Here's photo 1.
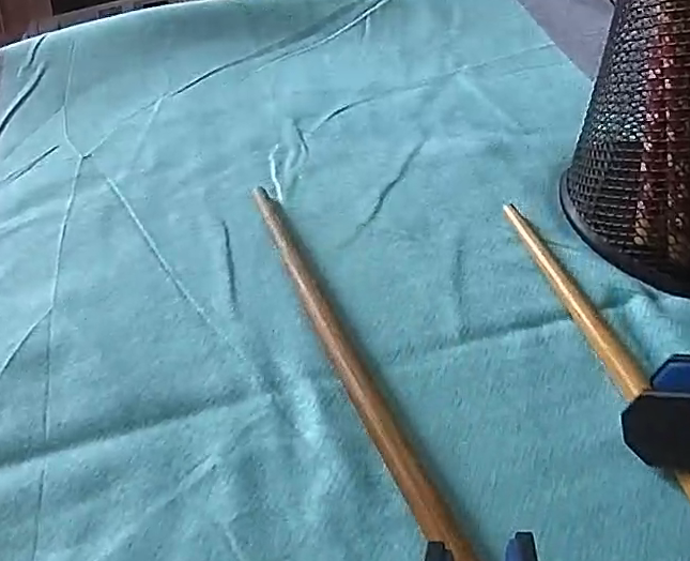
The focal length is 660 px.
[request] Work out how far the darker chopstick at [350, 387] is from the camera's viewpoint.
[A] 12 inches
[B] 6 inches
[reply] B
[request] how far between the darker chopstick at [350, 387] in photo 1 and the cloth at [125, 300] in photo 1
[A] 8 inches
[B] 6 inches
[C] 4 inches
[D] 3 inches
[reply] D
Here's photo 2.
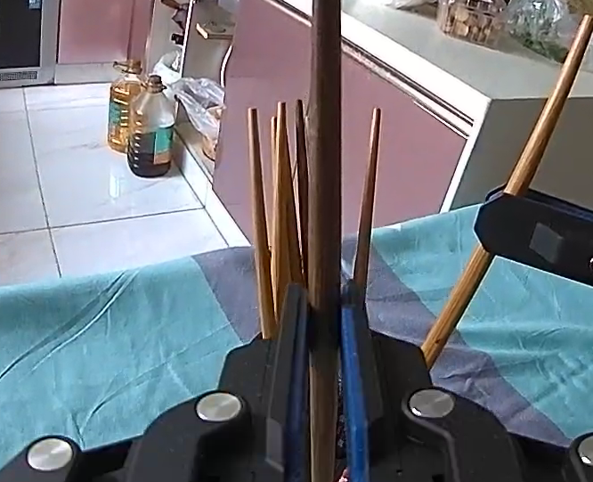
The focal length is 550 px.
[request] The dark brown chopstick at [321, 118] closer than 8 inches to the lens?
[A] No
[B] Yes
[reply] B
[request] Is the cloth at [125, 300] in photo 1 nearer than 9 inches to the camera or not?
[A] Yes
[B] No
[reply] A
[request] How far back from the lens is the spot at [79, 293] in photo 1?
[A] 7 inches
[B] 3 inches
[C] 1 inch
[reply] A
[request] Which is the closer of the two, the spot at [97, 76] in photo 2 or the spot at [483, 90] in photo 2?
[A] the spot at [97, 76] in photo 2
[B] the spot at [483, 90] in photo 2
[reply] B
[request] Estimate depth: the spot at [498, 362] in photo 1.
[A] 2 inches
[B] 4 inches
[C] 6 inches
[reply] C
